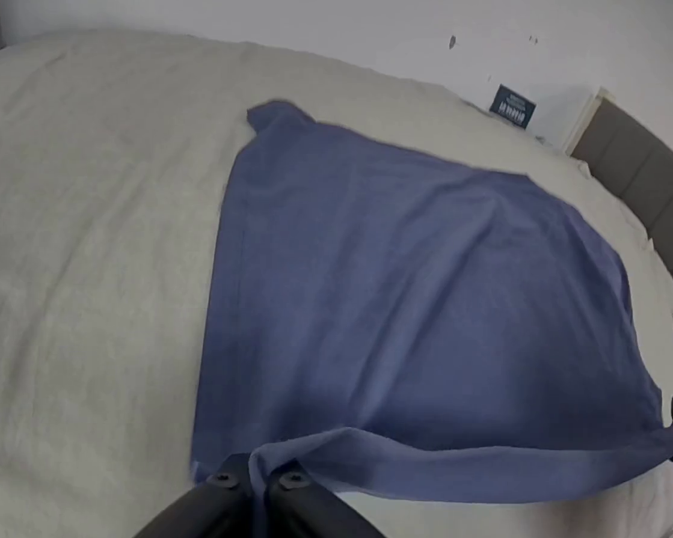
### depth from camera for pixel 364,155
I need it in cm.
I'd say 41.0 centimetres.

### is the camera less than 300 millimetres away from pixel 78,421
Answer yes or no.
Yes

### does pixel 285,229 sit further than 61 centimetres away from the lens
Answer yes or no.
No

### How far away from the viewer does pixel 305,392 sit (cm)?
Depth: 18.9 centimetres.

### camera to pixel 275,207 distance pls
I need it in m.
Somewhere near 0.291 metres.

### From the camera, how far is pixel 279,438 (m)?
The depth is 0.165 metres.

